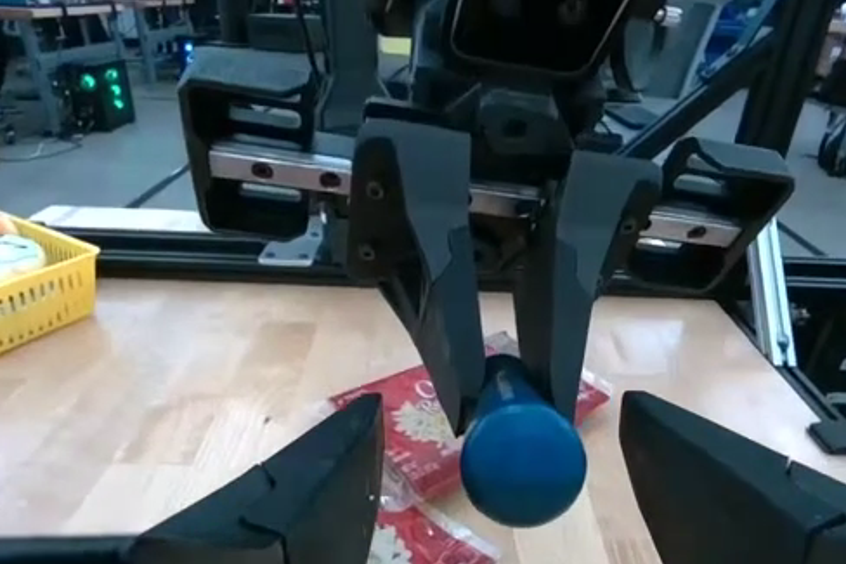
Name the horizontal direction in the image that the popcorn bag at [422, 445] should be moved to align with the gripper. Right.
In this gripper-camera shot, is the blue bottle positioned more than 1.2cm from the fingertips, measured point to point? Yes.
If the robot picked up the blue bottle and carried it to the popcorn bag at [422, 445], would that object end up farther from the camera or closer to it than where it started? Farther.
